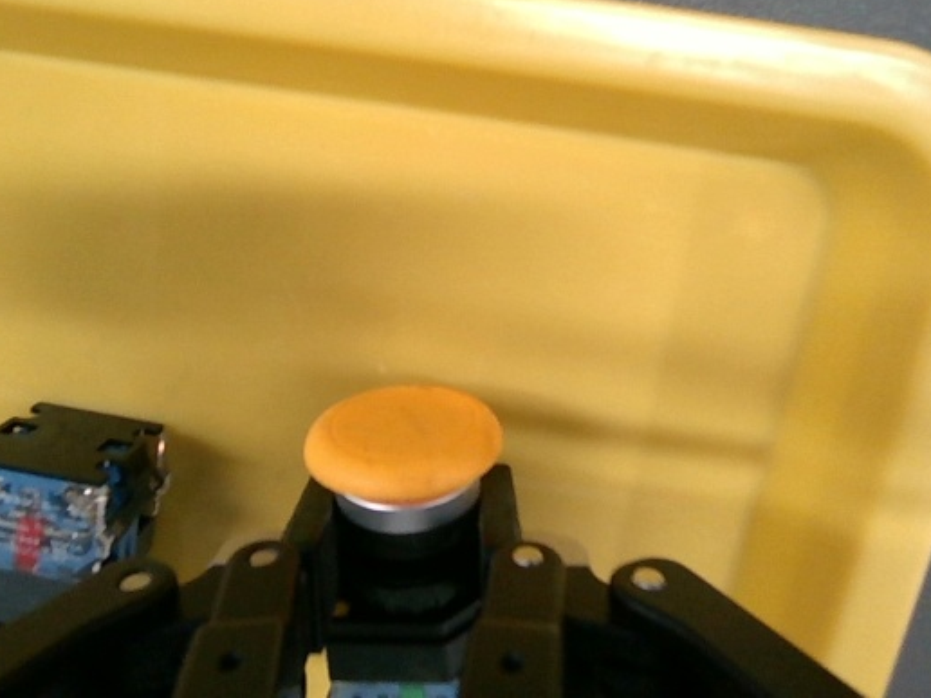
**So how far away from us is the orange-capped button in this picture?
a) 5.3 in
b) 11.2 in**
a)

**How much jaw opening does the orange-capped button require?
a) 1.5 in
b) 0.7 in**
a)

